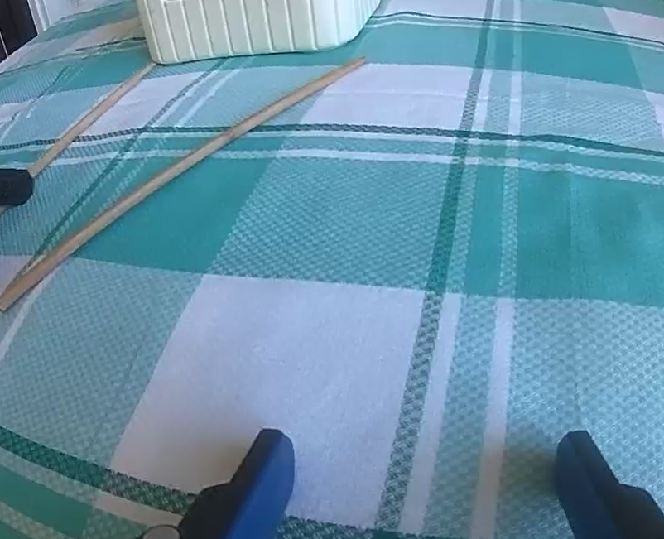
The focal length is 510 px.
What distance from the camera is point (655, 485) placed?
100 millimetres

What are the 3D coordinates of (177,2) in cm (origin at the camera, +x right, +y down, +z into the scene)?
(-11.1, -18.0, 30.2)

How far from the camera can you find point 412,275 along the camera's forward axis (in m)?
0.163

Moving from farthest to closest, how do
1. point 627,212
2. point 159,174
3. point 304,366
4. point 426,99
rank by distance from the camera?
1. point 426,99
2. point 159,174
3. point 627,212
4. point 304,366

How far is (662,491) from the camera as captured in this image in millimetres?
98

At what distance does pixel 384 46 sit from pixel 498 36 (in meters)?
0.078

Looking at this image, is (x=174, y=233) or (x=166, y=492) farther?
(x=174, y=233)

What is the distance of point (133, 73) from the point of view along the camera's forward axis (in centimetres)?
34.5

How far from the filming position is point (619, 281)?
0.482ft

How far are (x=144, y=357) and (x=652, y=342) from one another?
0.159 m

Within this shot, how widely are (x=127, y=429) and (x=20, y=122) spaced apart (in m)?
0.311

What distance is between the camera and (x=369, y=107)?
24.7 centimetres

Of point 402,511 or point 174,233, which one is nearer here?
point 402,511

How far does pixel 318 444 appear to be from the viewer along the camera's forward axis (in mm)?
127

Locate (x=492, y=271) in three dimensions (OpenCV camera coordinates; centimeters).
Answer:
(5.2, 0.1, 15.9)

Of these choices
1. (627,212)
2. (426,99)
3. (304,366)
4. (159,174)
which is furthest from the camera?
(426,99)

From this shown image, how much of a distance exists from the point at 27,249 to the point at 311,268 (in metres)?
0.143

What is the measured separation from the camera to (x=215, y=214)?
201 mm

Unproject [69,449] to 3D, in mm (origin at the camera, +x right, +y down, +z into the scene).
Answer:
(-83, 52, 134)

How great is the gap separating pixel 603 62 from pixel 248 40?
23.0cm

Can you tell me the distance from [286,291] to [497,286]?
0.223 feet

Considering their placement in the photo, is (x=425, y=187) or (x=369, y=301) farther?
(x=425, y=187)

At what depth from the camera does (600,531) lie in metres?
0.073
